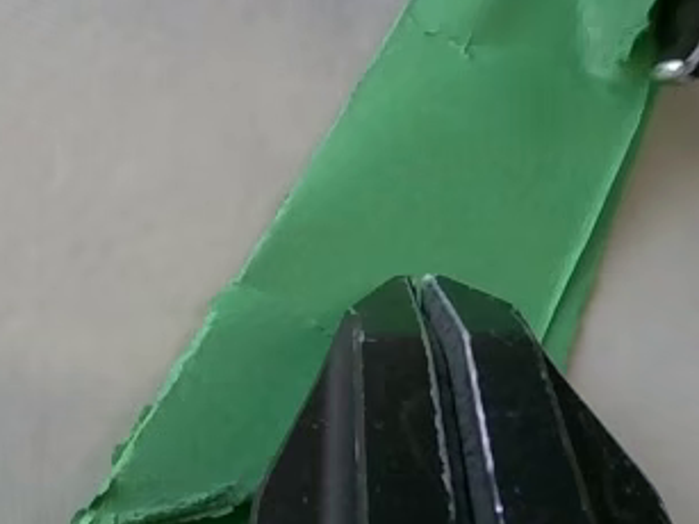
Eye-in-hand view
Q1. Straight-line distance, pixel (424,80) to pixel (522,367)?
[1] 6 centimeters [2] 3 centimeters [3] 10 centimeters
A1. [1] 6 centimeters

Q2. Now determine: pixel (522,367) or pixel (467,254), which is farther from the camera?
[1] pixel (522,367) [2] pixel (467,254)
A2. [2] pixel (467,254)

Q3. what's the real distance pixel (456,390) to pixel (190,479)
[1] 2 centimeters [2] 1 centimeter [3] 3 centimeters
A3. [3] 3 centimeters

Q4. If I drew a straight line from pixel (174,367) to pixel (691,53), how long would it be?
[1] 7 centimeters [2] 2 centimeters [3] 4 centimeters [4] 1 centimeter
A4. [1] 7 centimeters

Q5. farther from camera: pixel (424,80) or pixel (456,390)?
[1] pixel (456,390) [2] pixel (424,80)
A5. [2] pixel (424,80)

